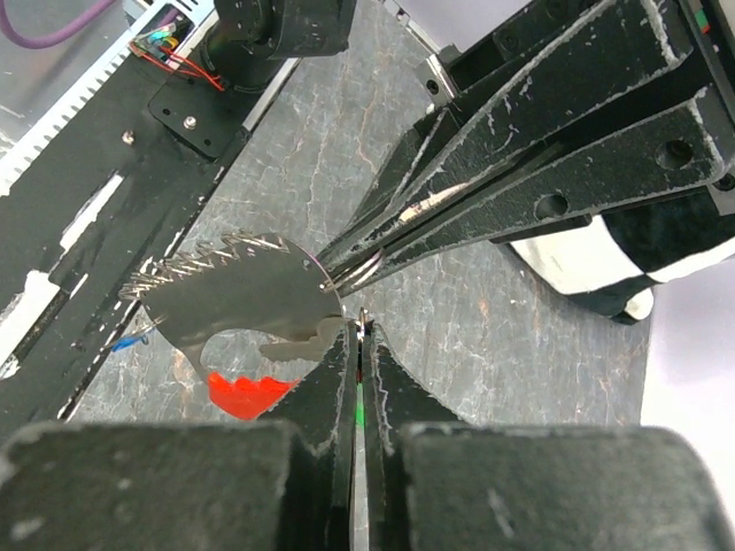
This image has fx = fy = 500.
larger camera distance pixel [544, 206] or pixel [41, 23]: pixel [41, 23]
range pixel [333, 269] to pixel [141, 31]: 38.1 centimeters
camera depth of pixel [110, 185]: 38.2 centimeters
